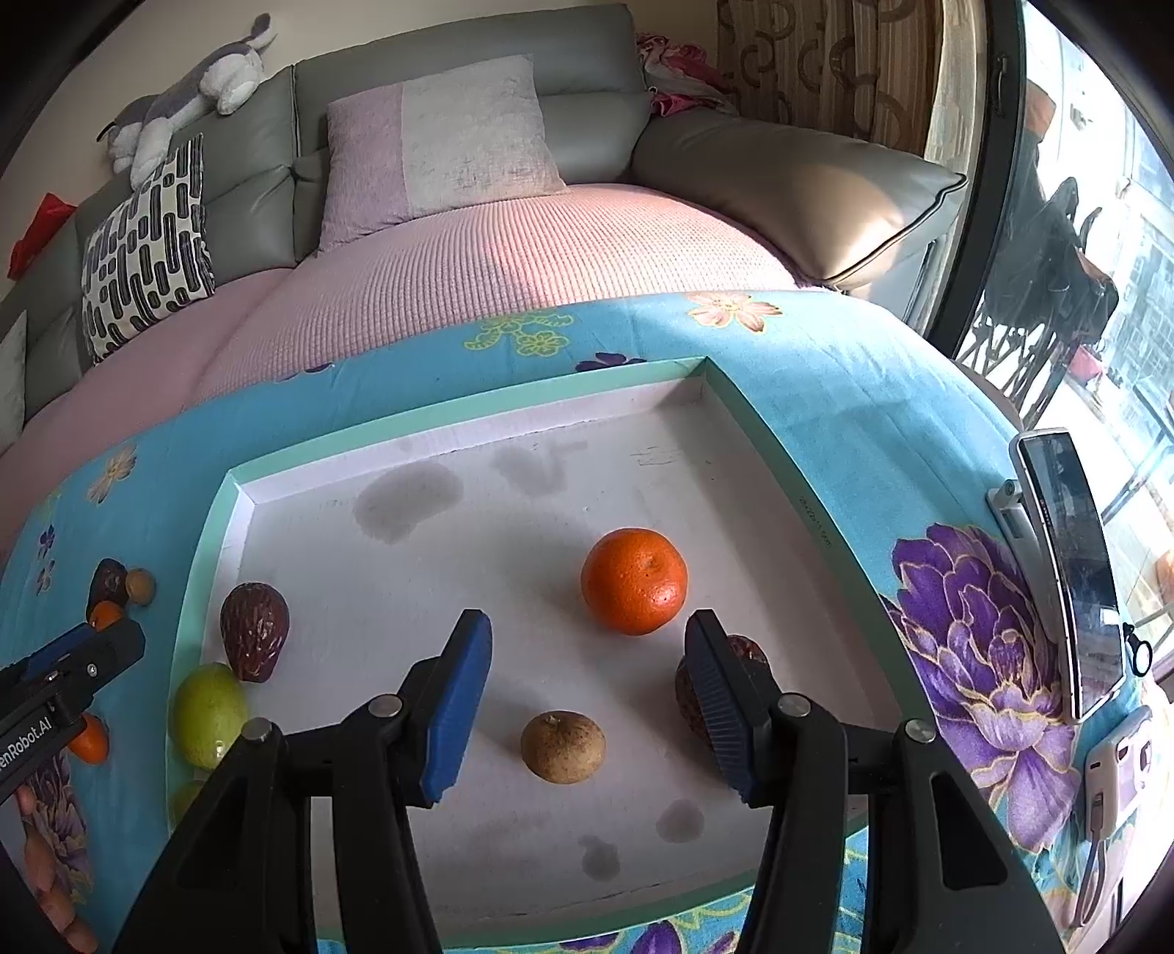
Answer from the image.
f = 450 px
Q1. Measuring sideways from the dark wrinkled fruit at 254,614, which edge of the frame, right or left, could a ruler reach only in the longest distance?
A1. right

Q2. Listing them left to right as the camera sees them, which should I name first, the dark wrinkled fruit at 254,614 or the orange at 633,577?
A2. the dark wrinkled fruit

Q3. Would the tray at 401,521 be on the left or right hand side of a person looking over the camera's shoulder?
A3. left

